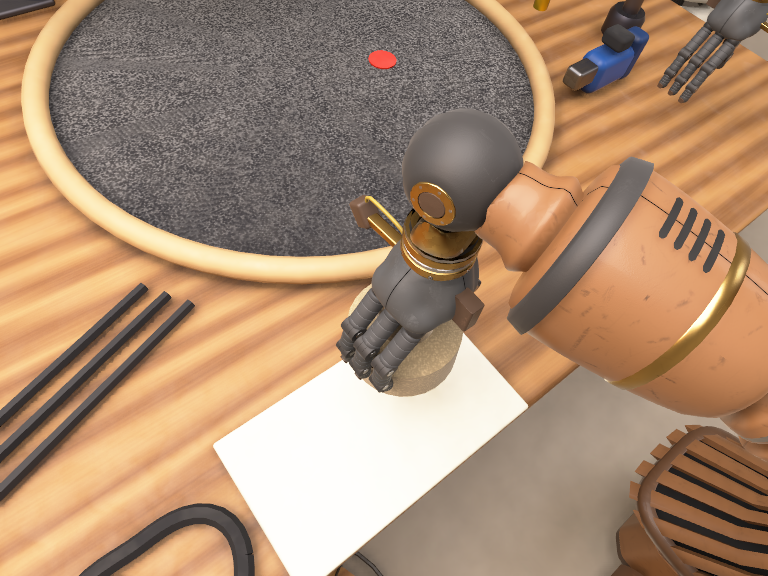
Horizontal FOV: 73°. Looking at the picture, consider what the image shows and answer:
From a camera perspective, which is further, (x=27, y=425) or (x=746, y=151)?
(x=746, y=151)

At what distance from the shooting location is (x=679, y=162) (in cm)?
98.8

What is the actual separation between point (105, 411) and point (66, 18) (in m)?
0.778

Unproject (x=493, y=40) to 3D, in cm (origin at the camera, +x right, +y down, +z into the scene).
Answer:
(23.5, -53.0, 111.3)

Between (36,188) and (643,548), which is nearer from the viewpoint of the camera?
(36,188)

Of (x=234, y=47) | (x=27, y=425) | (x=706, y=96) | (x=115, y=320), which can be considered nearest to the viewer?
(x=27, y=425)

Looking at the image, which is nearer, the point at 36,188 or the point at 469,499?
the point at 36,188

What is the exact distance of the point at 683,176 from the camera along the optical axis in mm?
969

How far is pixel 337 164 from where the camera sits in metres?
0.883

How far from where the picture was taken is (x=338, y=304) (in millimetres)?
756

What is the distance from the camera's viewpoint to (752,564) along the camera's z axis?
3.055ft

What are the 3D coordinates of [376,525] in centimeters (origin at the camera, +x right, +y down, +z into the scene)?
(-0.9, 27.5, 60.1)

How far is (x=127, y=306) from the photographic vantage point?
2.333ft

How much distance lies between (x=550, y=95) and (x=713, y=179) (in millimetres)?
342

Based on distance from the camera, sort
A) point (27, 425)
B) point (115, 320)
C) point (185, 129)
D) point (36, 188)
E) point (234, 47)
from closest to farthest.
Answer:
point (27, 425)
point (115, 320)
point (36, 188)
point (185, 129)
point (234, 47)

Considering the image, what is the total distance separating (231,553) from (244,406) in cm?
16.8

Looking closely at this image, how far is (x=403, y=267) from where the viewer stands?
401 mm

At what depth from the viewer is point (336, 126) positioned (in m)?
0.930

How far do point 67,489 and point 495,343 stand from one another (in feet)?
1.858

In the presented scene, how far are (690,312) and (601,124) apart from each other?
2.885 ft

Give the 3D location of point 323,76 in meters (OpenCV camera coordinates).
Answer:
(-0.116, -0.406, 0.998)

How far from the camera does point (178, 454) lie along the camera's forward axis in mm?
628

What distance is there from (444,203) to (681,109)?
1.011 m
